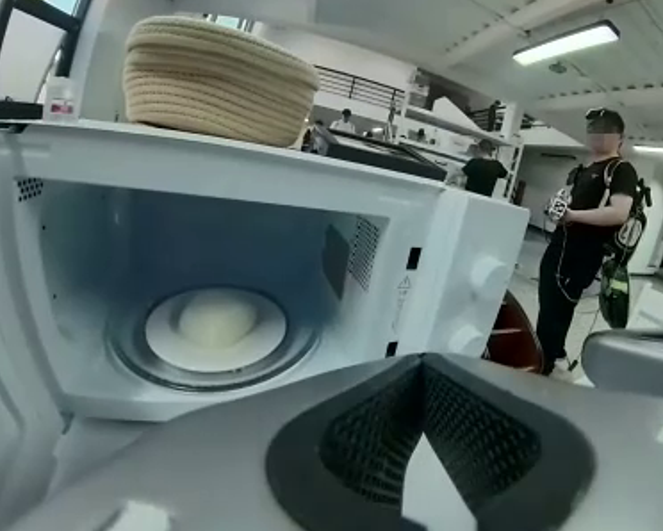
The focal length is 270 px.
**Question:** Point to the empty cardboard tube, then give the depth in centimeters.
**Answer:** This image doesn't seem to have an empty cardboard tube in it.

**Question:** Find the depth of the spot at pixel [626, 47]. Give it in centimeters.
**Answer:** The photo places the spot at pixel [626, 47] at a depth of 97.9 cm.

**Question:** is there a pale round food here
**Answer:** yes

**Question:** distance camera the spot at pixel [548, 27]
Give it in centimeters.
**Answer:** The distance from the camera to the spot at pixel [548, 27] comes out to 138.0 cm.

